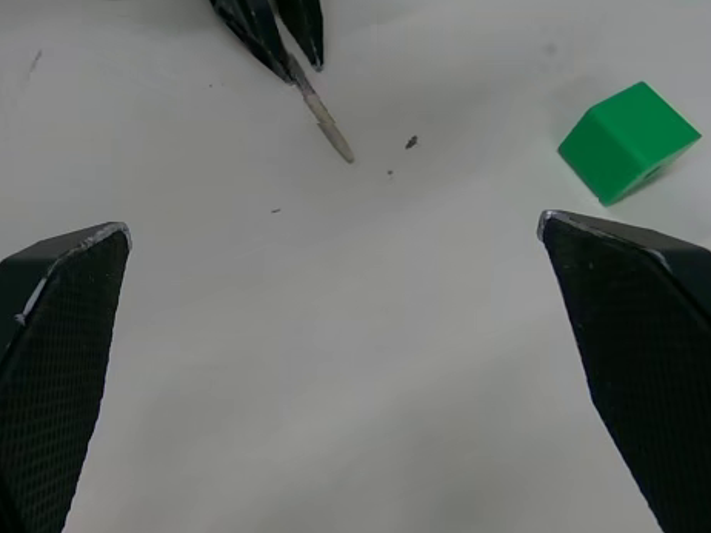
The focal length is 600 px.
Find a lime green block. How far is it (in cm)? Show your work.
Pixel: (633, 134)
Edge pixels: (595, 104), (654, 172)
Span in the image = sqrt((654 - 595)^2 + (172 - 104)^2) = 90 px
True span: about 3.0 cm
Distance = focal length * true span / span in the image = 600 * 3.0 / 90 = 20.0 cm
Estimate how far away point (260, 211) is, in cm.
21.9
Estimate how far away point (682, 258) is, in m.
0.073
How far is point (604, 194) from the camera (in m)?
0.225
